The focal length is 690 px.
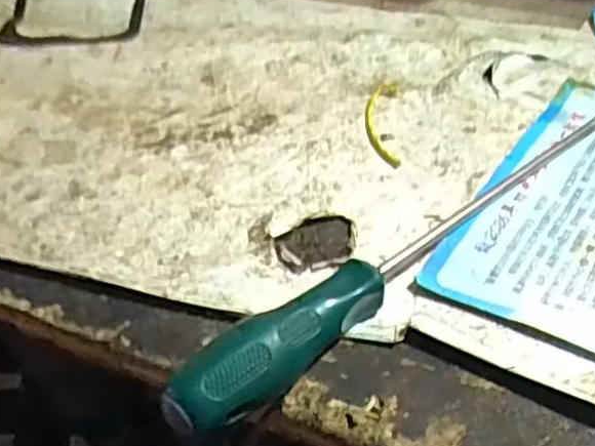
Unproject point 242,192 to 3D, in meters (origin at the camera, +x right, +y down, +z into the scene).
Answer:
(-0.023, -0.013, 0.358)

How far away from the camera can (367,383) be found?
0.877ft

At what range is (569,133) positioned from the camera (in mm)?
373

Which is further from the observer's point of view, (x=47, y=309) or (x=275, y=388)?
(x=47, y=309)

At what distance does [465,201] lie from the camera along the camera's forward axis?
338 millimetres

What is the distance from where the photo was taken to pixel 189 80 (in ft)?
1.448

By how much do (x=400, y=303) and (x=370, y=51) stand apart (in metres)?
0.212

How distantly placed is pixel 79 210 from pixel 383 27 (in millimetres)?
229

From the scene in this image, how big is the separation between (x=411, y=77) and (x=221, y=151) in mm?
130

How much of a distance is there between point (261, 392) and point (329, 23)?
0.296 m

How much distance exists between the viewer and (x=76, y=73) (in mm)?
452

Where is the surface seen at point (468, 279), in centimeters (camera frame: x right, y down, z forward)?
(7.5, 2.4, 29.5)

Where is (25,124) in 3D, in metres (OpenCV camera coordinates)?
(-0.133, -0.047, 0.414)

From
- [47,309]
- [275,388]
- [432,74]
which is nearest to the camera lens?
[275,388]

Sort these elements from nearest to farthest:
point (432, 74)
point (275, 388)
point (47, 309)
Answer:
point (275, 388), point (47, 309), point (432, 74)

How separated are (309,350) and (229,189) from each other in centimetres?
12.0

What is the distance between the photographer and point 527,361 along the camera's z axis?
26.0cm

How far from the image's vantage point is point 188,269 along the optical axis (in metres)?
0.323

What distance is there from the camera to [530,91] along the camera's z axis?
410mm

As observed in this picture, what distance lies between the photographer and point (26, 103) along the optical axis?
43.1 cm

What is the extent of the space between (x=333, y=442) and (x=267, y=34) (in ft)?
0.963
